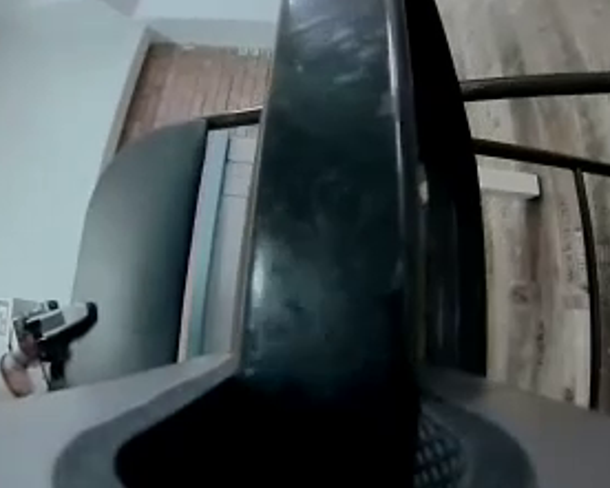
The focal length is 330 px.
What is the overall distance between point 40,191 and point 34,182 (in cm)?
7.7

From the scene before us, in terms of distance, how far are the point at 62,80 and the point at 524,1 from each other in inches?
84.73

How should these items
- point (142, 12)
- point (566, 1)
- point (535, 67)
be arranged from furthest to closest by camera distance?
point (142, 12), point (535, 67), point (566, 1)

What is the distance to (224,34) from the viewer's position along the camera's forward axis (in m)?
1.45

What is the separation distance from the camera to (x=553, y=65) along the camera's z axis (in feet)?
2.27

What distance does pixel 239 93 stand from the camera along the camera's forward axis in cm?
152.5

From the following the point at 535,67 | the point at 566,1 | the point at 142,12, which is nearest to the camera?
the point at 566,1

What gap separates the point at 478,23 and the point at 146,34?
1.61 m

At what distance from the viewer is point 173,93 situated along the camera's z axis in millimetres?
1541

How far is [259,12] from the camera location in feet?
4.52

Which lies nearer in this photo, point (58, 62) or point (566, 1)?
point (566, 1)

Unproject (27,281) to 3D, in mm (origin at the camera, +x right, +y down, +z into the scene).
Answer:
(-1294, 217, 1309)

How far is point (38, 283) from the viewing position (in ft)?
4.28

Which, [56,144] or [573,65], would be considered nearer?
[573,65]

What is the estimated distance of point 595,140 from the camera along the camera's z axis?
59.1cm

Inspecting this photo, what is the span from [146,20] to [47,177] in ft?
3.10

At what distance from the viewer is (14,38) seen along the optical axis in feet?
4.76

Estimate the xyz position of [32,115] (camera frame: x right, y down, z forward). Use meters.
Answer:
(-1.507, -0.658, 1.430)

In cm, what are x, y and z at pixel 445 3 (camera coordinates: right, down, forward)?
(72.5, -118.9, 134.9)

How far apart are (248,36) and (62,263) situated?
141.2cm

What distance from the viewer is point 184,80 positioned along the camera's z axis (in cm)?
155.0

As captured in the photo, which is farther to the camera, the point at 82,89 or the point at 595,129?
the point at 82,89

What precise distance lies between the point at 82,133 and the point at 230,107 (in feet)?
2.48
